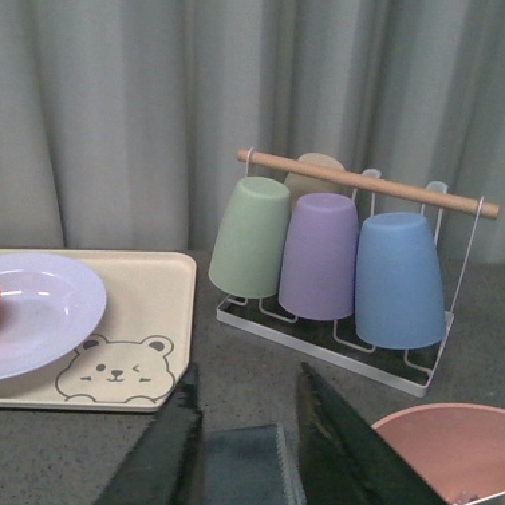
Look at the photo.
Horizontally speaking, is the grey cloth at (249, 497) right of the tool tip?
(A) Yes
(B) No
(A) Yes

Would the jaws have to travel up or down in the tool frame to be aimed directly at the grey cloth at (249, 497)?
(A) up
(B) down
(B) down

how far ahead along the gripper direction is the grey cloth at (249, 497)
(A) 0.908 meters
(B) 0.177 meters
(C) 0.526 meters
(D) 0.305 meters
(B) 0.177 meters

